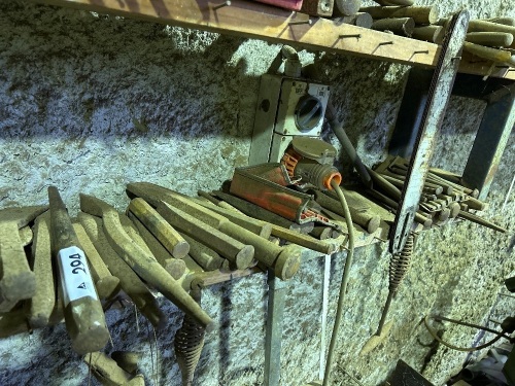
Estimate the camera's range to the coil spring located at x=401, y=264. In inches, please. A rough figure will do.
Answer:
47 in
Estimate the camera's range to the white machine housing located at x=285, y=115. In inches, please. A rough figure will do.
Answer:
40 in
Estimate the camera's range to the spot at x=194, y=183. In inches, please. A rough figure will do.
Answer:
42 in
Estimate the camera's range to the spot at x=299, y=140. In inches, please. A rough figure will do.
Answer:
41 in
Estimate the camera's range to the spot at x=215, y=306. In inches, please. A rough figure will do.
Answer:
47 in
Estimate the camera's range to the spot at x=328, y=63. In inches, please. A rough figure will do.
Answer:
45 in
